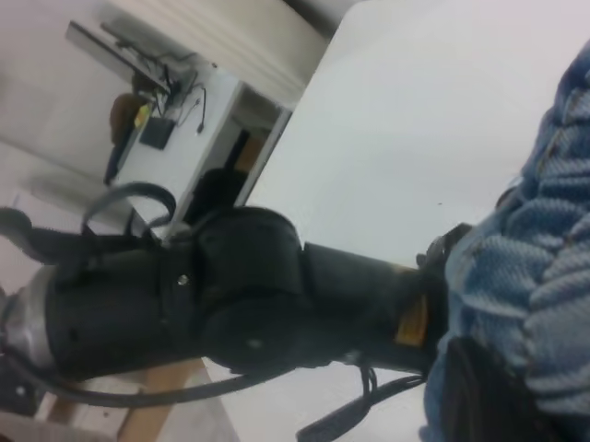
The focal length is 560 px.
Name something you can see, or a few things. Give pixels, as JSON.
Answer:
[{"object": "desk", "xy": [182, 136]}, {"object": "ruched waistband", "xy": [553, 239]}]

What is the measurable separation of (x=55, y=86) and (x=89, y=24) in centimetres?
35.0

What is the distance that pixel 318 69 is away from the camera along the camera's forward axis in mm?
924

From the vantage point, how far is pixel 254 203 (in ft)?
3.03

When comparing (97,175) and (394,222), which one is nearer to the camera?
(394,222)

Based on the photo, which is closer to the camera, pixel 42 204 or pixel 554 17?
pixel 554 17

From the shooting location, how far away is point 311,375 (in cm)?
62.5

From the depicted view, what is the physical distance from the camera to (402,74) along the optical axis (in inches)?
28.07

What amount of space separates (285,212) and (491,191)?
1.207ft

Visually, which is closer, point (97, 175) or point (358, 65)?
point (358, 65)

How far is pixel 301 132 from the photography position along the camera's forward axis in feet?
2.90

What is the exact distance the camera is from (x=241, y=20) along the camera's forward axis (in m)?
0.91

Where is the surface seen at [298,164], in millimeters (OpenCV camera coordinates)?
(13, -94, 852)

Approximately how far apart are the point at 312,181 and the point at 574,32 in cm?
38.2

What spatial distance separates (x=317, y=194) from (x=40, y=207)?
8.886ft

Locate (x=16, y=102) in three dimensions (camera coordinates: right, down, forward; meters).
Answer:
(-1.329, -0.601, 2.751)

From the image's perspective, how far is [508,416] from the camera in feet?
0.30

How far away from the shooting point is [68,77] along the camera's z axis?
2732 millimetres
